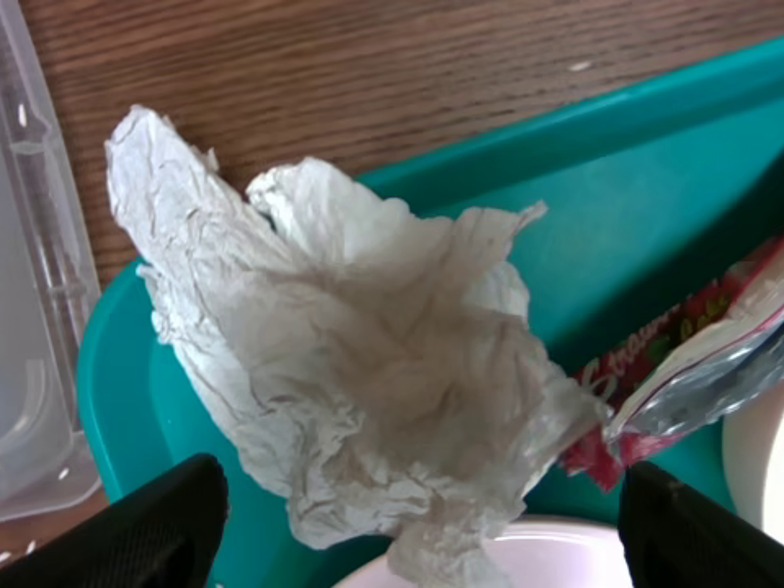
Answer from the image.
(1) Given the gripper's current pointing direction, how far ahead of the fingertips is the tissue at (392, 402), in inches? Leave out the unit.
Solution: 1.5
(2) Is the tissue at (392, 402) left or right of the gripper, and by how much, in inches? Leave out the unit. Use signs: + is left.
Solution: 0.3
